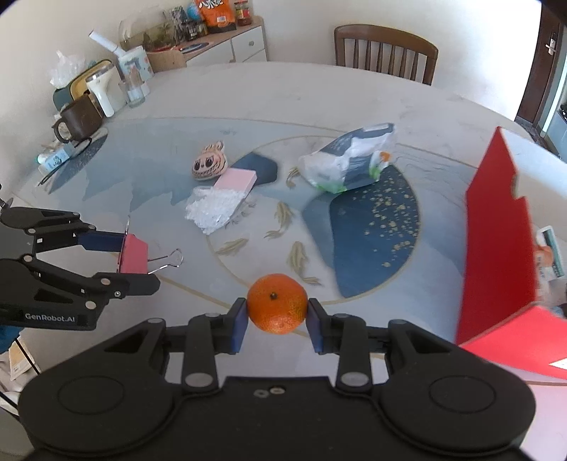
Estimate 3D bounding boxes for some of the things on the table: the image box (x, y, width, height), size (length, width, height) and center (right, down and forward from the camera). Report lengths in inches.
1. clear crumpled plastic: [185, 187, 62, 48], [2.3, 1.8, 1.2], [-3.0, -1.0, 11.1] in

